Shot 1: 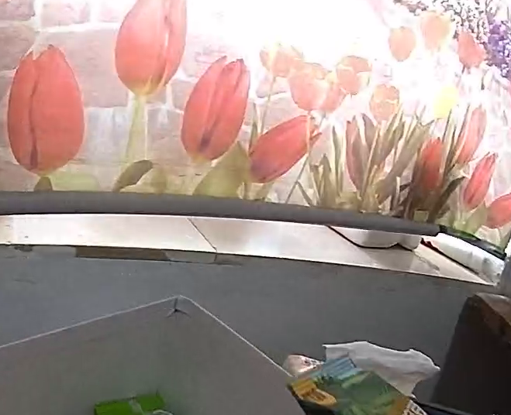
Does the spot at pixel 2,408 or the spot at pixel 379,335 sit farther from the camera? The spot at pixel 379,335
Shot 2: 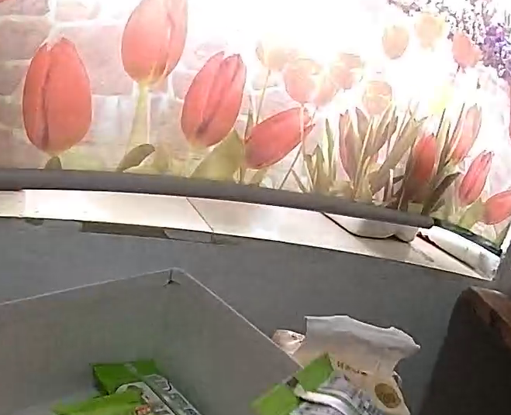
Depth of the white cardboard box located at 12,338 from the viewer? 312 mm
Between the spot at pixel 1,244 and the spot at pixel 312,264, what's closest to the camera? The spot at pixel 1,244
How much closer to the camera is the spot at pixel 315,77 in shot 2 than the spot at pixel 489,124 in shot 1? 144 mm
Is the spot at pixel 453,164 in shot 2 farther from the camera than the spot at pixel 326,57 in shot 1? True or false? True
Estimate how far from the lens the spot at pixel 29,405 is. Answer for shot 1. 291 mm
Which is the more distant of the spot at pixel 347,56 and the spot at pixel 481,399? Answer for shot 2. The spot at pixel 481,399
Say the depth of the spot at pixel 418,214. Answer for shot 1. 637 mm
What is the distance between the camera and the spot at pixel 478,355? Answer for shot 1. 736 mm
